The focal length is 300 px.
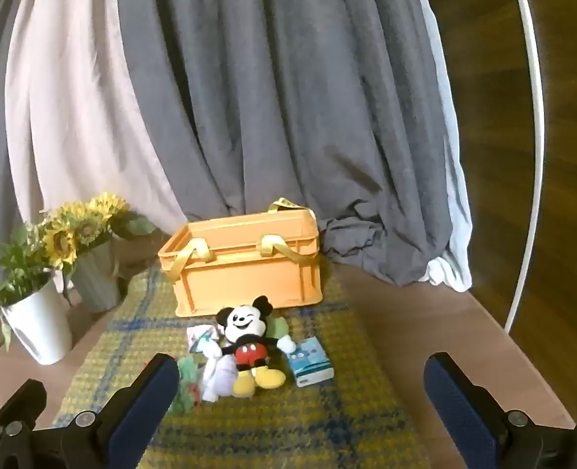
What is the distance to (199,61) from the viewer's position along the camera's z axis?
0.559 m

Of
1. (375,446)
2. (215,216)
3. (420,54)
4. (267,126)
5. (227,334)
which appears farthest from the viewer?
(215,216)

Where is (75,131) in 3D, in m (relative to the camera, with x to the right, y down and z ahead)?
(-0.560, -0.289, 0.609)

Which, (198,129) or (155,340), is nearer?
(155,340)

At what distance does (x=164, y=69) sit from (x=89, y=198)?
1.260 feet

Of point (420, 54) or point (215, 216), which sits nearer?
point (420, 54)

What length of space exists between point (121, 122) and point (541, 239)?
901mm

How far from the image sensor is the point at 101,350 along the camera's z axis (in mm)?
458

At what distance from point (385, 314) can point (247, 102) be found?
506 mm

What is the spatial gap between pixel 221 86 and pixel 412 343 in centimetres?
64.3

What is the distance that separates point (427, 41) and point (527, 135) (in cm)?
28.6

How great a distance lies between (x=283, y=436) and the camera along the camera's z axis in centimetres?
29.2

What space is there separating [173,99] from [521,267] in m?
0.737

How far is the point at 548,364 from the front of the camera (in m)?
0.283

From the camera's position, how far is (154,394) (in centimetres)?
7.3

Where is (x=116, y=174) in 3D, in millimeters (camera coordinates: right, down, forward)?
(-432, -161, 654)

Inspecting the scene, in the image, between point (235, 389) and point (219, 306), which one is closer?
point (235, 389)

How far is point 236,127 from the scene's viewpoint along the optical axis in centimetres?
65.7

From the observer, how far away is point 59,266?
484mm

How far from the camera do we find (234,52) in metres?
0.561

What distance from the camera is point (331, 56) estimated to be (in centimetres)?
51.1

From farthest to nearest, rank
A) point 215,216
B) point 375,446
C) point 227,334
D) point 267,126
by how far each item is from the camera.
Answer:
1. point 215,216
2. point 267,126
3. point 227,334
4. point 375,446

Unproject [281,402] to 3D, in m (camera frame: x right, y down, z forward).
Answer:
(-0.010, 0.215, 0.343)
